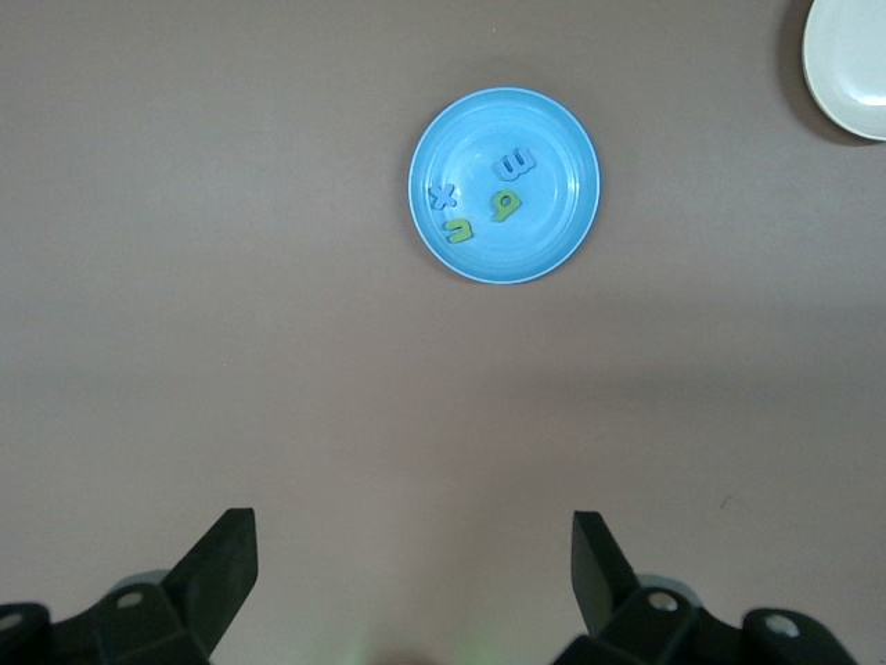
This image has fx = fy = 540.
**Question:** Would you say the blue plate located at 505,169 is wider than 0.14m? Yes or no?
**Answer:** yes

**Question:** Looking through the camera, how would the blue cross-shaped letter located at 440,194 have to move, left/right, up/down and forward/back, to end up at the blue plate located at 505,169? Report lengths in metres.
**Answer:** right 0.069, up 0.025, back 0.005

